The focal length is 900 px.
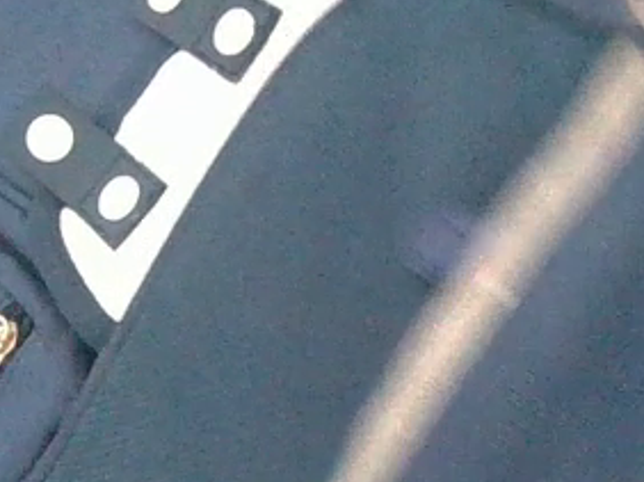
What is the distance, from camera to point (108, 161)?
11.54 inches

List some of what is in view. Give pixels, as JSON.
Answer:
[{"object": "bag", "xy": [544, 352]}]

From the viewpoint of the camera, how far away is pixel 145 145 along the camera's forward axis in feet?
0.955

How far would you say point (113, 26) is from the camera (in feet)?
1.026

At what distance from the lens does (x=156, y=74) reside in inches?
11.75

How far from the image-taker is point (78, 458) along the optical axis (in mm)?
259

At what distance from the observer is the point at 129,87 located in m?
0.301

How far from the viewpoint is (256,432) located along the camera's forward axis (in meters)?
0.246
